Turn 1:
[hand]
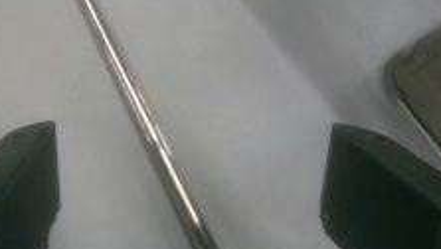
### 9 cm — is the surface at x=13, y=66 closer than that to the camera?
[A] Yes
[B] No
[B]

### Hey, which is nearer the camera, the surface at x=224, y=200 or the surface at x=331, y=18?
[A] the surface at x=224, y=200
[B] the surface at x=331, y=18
[A]

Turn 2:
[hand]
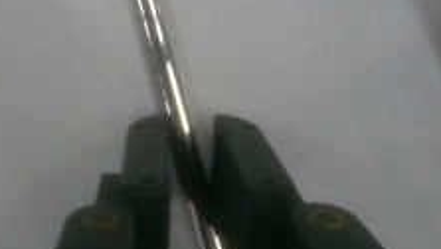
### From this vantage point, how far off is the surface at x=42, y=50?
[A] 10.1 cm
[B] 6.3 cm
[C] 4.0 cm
[A]

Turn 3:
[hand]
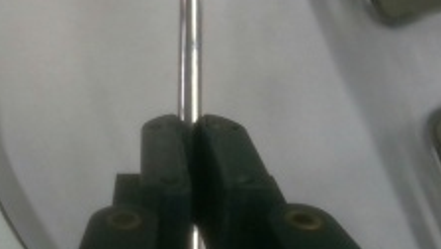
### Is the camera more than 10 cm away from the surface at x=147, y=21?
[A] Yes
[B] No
[A]

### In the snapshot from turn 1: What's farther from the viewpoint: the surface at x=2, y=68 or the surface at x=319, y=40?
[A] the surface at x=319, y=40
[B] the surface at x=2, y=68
[A]

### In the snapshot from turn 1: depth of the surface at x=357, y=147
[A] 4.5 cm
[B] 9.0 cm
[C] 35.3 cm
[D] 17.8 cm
[B]

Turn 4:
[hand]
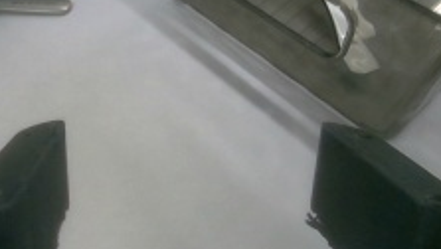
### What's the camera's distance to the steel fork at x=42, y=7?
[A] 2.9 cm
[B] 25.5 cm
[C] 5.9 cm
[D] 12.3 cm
[B]

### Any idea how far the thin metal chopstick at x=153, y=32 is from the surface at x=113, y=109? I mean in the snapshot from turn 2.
2.2 cm

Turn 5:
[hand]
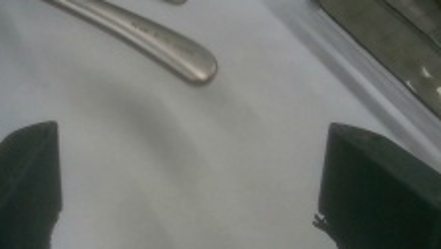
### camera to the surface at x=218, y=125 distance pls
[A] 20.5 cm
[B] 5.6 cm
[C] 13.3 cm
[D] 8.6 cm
[A]

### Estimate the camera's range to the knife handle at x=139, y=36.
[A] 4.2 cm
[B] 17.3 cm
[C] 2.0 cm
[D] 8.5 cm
[B]

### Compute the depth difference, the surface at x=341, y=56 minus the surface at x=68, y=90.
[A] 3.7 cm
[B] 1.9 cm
[A]

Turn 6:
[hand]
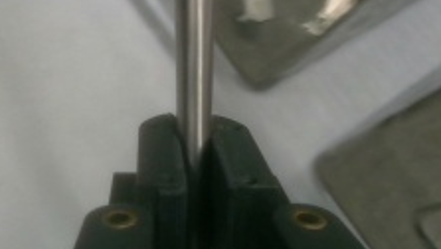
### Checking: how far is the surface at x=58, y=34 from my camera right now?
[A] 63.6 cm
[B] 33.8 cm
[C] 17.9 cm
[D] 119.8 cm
[C]

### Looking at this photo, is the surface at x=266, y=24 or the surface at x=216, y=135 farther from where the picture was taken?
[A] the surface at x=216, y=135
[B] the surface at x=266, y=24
[B]

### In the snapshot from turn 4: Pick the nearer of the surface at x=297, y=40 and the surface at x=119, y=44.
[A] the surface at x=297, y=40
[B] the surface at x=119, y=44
[A]

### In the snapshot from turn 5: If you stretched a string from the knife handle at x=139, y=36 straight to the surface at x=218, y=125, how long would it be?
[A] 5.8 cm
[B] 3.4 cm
[A]

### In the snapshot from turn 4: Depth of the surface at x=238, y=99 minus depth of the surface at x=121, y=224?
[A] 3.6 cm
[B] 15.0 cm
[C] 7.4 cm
[A]

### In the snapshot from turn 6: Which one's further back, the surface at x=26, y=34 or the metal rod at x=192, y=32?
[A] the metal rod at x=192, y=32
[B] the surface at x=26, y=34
[B]

